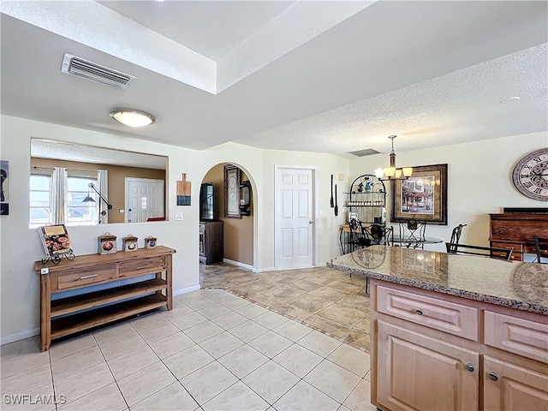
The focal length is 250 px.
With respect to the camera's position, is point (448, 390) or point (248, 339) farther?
point (248, 339)

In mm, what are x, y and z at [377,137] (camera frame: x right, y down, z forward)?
(1632, -1077, 3971)

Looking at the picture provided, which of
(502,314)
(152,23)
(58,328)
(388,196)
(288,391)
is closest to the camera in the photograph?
(502,314)

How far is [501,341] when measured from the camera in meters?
1.10

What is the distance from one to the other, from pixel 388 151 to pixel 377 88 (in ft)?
11.4

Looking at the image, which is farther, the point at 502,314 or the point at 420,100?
the point at 420,100

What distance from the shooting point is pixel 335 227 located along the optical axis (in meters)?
5.52

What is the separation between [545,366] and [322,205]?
4.40 meters

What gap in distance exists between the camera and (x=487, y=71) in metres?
2.05

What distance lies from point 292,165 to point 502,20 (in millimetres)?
3990

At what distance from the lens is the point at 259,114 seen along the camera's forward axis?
2330 mm

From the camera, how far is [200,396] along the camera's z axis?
1.73 m

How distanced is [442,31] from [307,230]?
14.1 ft

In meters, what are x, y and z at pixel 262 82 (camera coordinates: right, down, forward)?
(-0.08, -0.84, 1.71)

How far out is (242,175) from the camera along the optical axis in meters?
5.26

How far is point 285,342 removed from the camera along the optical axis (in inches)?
95.0

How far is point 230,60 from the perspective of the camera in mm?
1735

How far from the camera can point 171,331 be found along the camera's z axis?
8.56 ft

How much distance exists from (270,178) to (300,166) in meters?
0.73

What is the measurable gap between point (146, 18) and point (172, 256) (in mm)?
2724

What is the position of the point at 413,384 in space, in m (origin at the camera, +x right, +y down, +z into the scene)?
(0.76, 0.98, 1.37)

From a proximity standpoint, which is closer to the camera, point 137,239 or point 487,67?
point 487,67

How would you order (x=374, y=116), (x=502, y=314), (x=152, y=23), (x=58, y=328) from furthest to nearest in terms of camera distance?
1. (x=374, y=116)
2. (x=58, y=328)
3. (x=152, y=23)
4. (x=502, y=314)
